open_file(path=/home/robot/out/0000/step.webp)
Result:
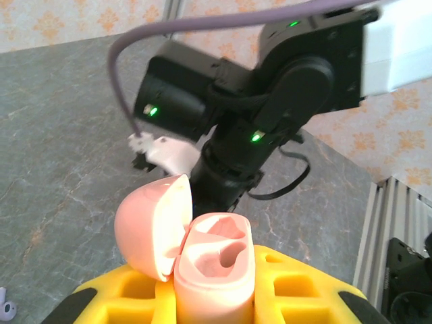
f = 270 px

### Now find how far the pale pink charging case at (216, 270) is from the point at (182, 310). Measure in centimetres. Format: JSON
{"answer_cm": 1.4}

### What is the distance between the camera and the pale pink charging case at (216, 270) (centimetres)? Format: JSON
{"answer_cm": 7.2}

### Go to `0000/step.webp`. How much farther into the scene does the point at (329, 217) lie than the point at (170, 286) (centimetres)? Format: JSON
{"answer_cm": 40.9}

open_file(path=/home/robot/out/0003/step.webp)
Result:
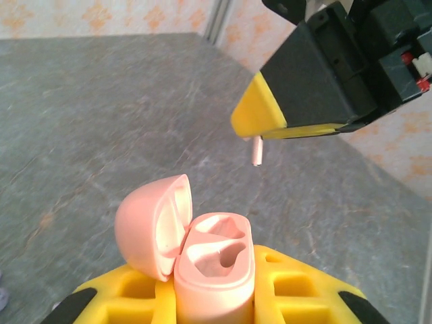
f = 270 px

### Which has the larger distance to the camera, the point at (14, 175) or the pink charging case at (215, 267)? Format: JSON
{"answer": "point at (14, 175)"}

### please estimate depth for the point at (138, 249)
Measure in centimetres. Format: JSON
{"answer_cm": 6.2}

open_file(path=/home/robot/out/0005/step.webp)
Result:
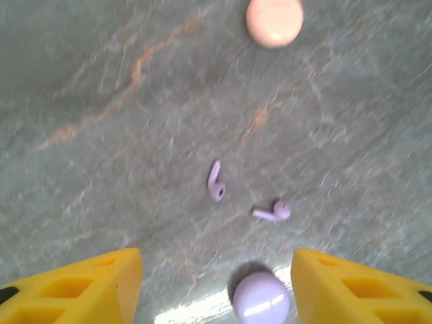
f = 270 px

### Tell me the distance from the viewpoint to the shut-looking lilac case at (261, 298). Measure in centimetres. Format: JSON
{"answer_cm": 22.1}

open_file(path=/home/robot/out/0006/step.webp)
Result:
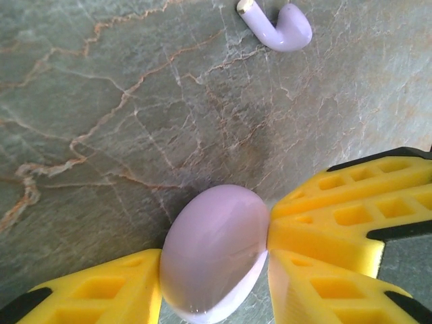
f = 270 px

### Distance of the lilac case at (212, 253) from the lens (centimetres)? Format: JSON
{"answer_cm": 7.8}

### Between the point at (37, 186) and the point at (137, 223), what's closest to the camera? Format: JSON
{"answer": "point at (37, 186)"}

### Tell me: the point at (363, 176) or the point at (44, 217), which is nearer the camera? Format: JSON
{"answer": "point at (44, 217)"}

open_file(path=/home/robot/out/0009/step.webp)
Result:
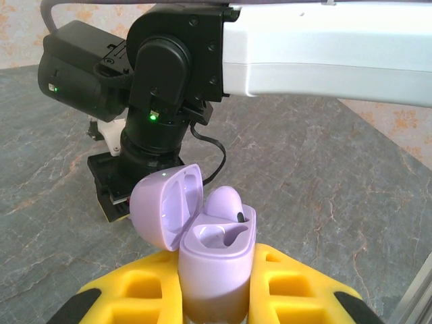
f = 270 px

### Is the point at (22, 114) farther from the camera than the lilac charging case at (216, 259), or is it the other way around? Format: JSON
{"answer": "point at (22, 114)"}

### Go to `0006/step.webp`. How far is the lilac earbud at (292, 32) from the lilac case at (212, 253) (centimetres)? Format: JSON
{"answer_cm": 7.9}

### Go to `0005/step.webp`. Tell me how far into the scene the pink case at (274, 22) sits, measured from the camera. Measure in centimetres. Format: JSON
{"answer_cm": 22.1}

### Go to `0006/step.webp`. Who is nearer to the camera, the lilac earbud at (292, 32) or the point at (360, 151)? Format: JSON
{"answer": "lilac earbud at (292, 32)"}

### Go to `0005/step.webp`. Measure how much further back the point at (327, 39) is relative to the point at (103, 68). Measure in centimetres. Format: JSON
{"answer_cm": 3.3}

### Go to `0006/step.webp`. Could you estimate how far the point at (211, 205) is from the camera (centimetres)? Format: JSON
{"answer_cm": 8.3}

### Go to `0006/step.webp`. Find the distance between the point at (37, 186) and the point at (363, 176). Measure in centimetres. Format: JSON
{"answer_cm": 11.6}

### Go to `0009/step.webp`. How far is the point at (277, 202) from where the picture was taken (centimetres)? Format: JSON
{"answer_cm": 44.0}

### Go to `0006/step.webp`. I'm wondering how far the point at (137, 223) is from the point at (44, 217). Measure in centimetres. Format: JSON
{"answer_cm": 2.6}

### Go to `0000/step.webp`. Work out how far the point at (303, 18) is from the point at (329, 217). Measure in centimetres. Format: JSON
{"answer_cm": 39.1}

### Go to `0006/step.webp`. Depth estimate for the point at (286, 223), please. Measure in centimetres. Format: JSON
{"answer_cm": 9.5}

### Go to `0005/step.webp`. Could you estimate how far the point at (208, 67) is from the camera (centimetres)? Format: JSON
{"answer_cm": 23.2}

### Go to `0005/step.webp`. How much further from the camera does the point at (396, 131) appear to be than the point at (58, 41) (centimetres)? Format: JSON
{"answer_cm": 5.2}

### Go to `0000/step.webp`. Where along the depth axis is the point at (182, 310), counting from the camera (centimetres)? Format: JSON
{"answer_cm": 6.2}

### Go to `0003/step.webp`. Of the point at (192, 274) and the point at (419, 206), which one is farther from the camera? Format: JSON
{"answer": "point at (419, 206)"}

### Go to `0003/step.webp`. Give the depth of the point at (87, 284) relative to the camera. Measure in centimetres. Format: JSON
{"answer_cm": 6.5}

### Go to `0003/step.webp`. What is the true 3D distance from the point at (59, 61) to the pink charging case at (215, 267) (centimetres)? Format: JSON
{"answer_cm": 48.6}

